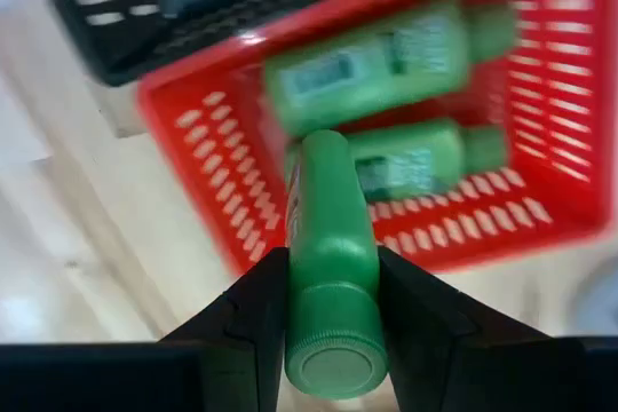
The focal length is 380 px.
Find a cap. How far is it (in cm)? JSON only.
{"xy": [334, 366], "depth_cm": 8.1}
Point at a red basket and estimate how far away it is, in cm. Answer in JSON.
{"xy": [577, 218], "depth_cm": 14.8}
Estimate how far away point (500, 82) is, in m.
0.167
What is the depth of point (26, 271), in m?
0.258
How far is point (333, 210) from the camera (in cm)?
10.2
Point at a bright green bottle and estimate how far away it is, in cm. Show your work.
Location: (329, 229)
Endpoints: (290, 264), (379, 264)
Apparent size = 379 − 290 = 89 px
Physical size ≈ 2.2 cm
Distance from the camera = focal length × physical size ÷ apparent size = 380 × 2.2 ÷ 89 = 9.4 cm
